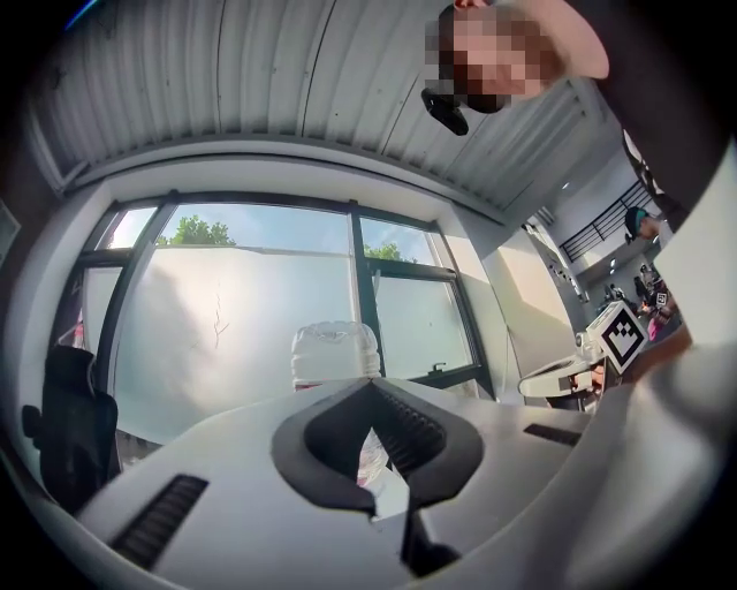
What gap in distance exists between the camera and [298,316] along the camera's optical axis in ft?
3.169

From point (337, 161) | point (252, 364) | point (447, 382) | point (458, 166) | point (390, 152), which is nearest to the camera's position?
point (252, 364)

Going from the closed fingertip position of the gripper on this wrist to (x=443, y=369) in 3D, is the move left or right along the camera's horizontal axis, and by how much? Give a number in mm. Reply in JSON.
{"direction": "right", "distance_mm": 514}

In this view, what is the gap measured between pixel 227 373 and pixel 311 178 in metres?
1.459

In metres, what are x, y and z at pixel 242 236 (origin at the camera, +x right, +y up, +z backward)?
(-0.905, 0.418, -1.055)

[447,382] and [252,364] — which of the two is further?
[447,382]

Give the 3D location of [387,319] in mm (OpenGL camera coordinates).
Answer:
(123, -162, -1112)

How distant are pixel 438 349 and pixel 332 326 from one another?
3.212ft

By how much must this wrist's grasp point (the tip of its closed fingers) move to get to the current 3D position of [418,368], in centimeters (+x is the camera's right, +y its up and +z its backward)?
(31.2, -41.6, -92.8)

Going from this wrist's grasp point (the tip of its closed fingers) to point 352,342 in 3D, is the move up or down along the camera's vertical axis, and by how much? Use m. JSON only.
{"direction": "down", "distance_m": 0.062}

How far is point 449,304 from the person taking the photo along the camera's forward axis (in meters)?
1.364

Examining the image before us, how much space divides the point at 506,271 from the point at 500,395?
0.918 metres

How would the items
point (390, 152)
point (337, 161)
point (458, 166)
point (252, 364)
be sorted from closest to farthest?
point (252, 364) → point (337, 161) → point (390, 152) → point (458, 166)

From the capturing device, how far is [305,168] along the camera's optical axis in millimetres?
1123

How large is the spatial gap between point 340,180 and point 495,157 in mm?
1699

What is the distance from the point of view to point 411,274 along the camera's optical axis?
130.4 centimetres

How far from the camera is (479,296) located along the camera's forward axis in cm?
127.0

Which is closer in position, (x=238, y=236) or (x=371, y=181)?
(x=238, y=236)

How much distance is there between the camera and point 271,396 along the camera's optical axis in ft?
2.434

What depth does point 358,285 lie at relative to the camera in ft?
3.606

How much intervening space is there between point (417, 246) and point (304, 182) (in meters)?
1.166

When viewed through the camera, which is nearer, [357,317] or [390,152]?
[357,317]

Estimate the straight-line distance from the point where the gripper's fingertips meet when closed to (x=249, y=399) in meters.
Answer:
0.969

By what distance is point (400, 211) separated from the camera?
1625mm

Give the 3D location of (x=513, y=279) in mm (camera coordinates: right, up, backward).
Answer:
(1007, 108, -1005)

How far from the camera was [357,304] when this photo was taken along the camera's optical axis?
1063mm

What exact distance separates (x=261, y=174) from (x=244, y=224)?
1.386 feet
